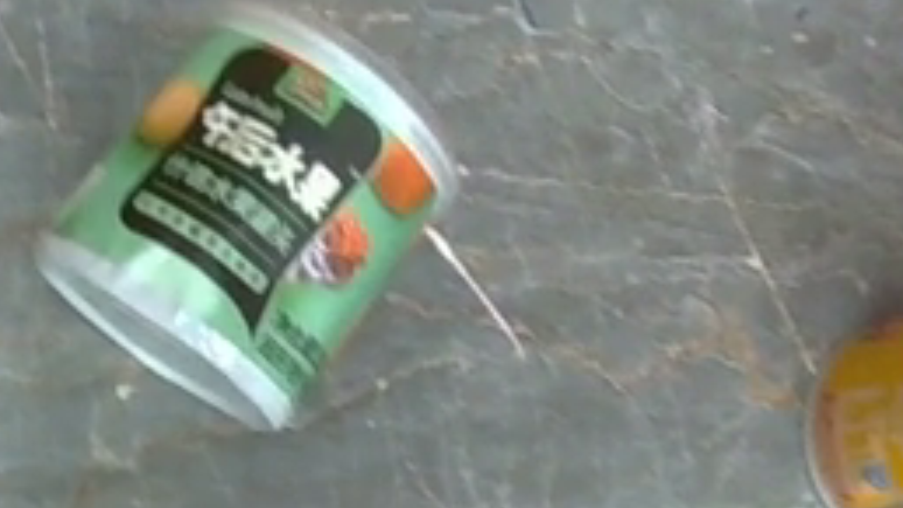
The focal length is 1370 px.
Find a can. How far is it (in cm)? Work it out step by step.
Pixel: (246, 222)
Edges: (133, 122), (380, 294)
Size in pixels = sqrt((380 - 133)**2 + (294 - 122)**2) = 301 px
Physical size ~ 6.1 cm
Depth = focal length * physical size / size in pixels = 1370 * 6.1 / 301 = 27.8 cm
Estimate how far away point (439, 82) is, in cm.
35.5
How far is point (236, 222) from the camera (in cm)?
26.8
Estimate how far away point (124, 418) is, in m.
0.322
